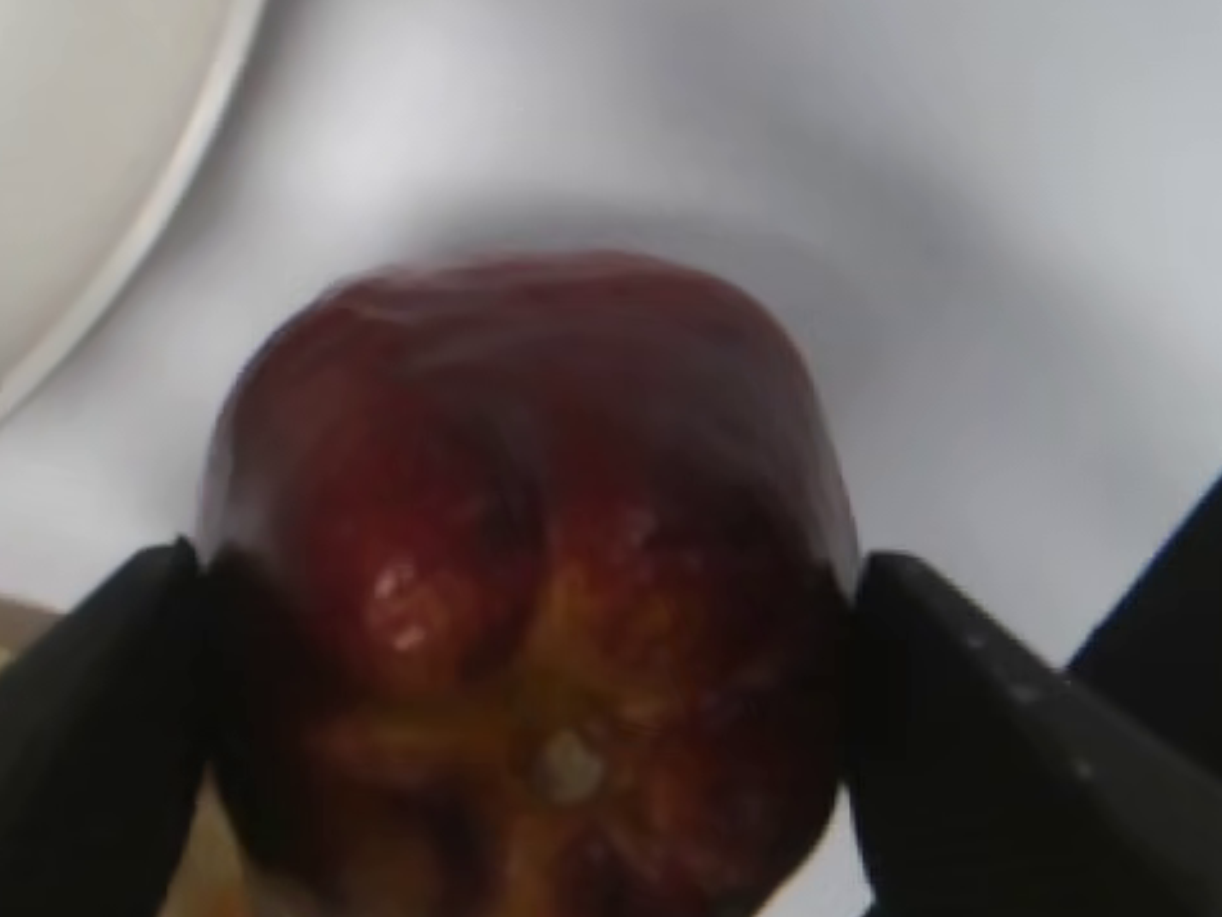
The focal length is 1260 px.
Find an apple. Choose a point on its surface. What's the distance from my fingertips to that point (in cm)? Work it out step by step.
Where the fingertips would meet: pixel (519, 642), depth ≈ 12.0 cm
Apple: pixel (535, 586), depth ≈ 9.0 cm
Forward = object depth − fingertip depth = 9.0 − 12.0 = -3.0 cm
Right of the fingertips ≈ 0.1 cm
Down from the fingertips ≈ -1.2 cm
Total distance = √(forward² + right² + down²) = √((-3.0)² + 0.1² + (-1.2)²) = 3.2 cm
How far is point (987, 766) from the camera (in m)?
0.090
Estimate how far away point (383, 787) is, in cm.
9.1
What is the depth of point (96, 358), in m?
0.165
